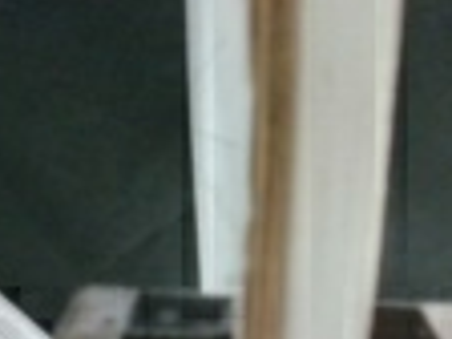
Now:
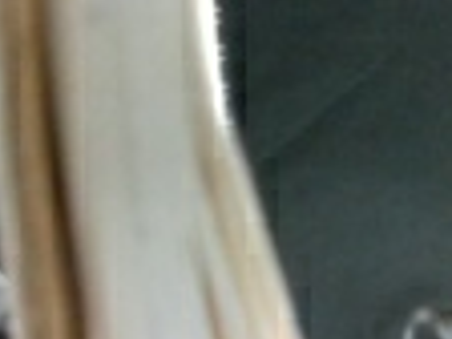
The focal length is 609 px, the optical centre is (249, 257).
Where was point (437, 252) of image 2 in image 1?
[402, 251]
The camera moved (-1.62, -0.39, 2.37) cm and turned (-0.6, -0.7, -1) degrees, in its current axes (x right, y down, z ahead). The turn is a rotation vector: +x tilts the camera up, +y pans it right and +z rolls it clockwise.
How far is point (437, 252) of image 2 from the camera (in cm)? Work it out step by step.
In image 1: (402, 251)
Lens distortion: small
With the camera's turn undone = (402, 251) rotated by (0.6, 0.7, 1) degrees = (410, 247)
Parallax in x = 410 - 437 = -27 px
Pixels from centre = 410 - 249 = 161 px
Depth = (focal length * move right - pixels from centre * move ahead) / parallax = (609 * (-1.62) - 161 * 2.37) / (-27) = (-986.58 - 381.57) / (-27) = -1368.15 / (-27) = 50.7 cm
